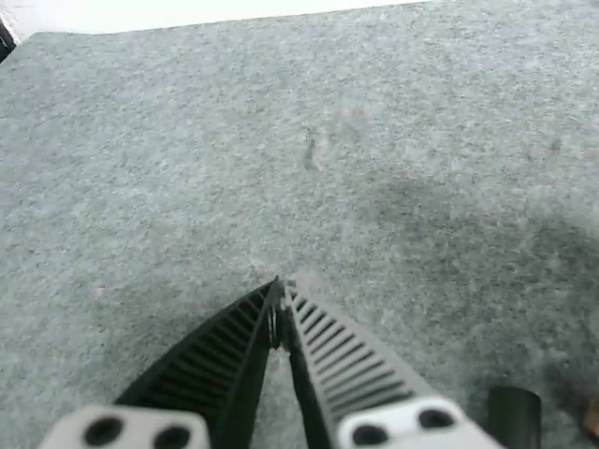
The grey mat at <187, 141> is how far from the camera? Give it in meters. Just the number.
0.321
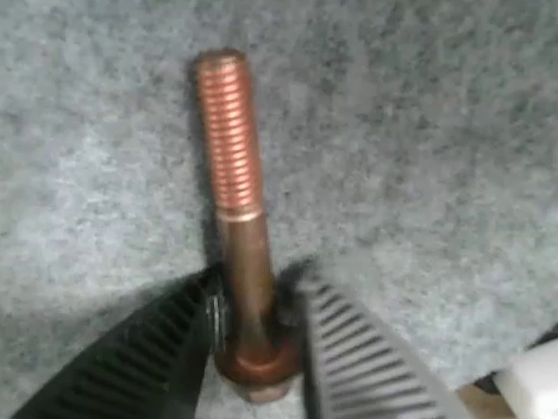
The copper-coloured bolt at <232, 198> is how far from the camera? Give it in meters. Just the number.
0.097
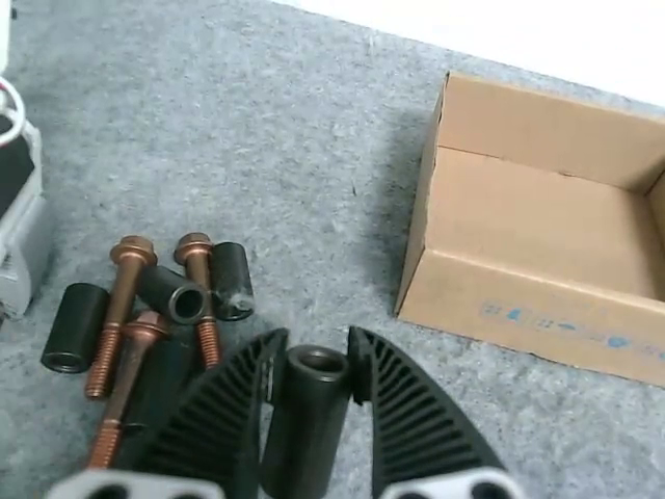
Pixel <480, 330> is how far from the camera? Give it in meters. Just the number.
0.218
